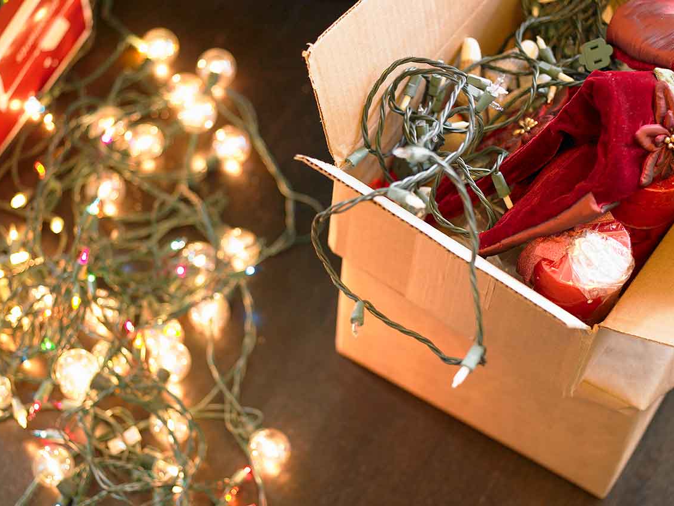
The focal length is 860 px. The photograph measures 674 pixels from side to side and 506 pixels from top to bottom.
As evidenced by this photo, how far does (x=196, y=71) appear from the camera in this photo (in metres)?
1.37

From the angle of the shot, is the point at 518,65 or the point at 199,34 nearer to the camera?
the point at 518,65

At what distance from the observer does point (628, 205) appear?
86cm

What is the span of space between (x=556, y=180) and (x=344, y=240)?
0.23 m

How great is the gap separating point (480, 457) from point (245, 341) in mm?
339

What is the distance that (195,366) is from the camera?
114cm

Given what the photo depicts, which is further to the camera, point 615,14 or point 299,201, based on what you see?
point 299,201

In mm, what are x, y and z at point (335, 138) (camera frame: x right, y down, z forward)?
(-1, -116, 870)

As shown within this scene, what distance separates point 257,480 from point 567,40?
2.22 ft

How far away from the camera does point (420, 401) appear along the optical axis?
3.69ft

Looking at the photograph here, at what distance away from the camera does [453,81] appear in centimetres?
92

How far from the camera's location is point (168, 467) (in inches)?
40.3

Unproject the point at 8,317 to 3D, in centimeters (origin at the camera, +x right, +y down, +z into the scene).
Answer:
(-43, 8, 111)

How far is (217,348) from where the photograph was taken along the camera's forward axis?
3.76ft

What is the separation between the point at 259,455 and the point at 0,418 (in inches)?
13.0

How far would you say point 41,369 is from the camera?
1.12 meters

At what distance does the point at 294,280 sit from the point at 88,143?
375 millimetres

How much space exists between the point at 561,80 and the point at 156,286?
22.9 inches

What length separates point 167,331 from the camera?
111 centimetres

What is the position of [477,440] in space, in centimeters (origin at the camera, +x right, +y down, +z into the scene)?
(18, 24, 110)

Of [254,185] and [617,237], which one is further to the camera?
[254,185]

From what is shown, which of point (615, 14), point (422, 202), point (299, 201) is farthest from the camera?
point (299, 201)

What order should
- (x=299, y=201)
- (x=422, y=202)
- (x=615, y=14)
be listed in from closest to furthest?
1. (x=422, y=202)
2. (x=615, y=14)
3. (x=299, y=201)
